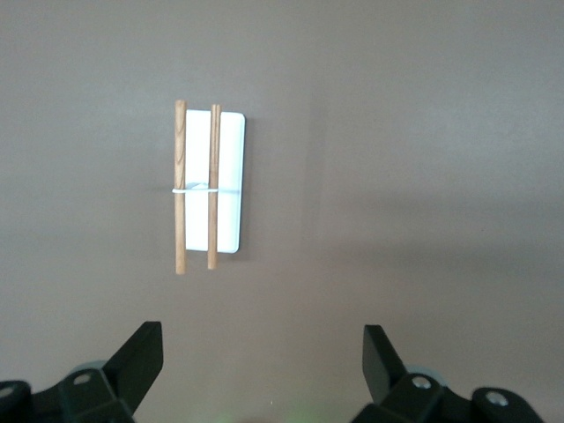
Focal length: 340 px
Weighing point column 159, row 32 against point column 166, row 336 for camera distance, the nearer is point column 159, row 32.
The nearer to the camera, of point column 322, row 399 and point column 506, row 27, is point column 506, row 27.
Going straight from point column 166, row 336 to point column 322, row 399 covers 12.7 inches.
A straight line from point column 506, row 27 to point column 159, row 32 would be 21.9 inches long.
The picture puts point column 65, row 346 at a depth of 25.9 inches.
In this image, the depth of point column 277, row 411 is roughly 26.3 inches.
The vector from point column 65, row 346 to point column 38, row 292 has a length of 4.7 inches.
